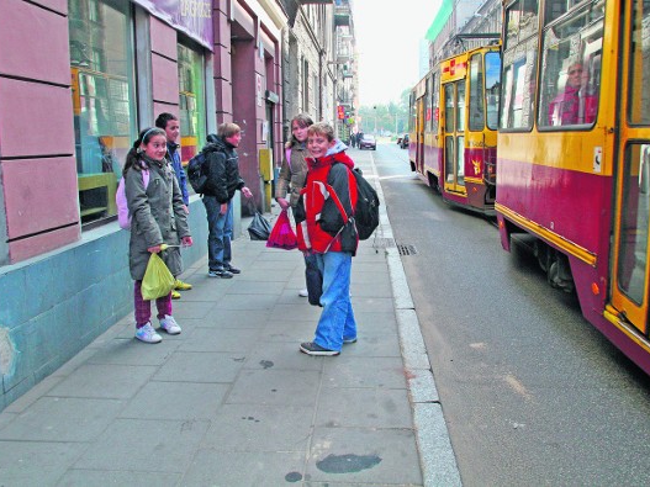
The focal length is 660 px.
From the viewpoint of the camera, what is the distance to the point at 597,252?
15.2ft

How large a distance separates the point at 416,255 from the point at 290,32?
10.3 meters

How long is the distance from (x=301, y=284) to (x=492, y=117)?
642 cm

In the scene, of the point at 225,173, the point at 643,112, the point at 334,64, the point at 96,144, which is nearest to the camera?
the point at 643,112

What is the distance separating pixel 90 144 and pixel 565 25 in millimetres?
4304

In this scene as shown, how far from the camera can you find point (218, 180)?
7.17 m

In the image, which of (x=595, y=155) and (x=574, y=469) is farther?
(x=595, y=155)

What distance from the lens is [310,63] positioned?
23931 millimetres

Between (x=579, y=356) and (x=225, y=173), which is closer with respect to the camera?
(x=579, y=356)

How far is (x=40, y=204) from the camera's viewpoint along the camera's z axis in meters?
4.48

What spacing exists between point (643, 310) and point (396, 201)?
12821 millimetres

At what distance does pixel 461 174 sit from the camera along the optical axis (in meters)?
13.2

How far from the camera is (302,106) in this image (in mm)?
21780

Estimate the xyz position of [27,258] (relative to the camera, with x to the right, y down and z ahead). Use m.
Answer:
(-1.92, 0.10, 4.33)

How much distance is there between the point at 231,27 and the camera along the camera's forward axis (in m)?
11.1

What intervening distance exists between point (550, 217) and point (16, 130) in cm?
432

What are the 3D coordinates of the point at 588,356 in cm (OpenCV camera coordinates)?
(204, 88, 507)

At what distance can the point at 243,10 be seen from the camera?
11318mm

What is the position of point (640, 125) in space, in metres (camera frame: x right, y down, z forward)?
(1.95, -0.73, 4.04)

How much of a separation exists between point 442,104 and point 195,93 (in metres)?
6.90

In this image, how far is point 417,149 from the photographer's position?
70.0ft

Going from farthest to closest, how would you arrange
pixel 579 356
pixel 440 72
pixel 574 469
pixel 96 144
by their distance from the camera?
1. pixel 440 72
2. pixel 96 144
3. pixel 579 356
4. pixel 574 469

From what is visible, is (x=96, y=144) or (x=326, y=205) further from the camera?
(x=96, y=144)
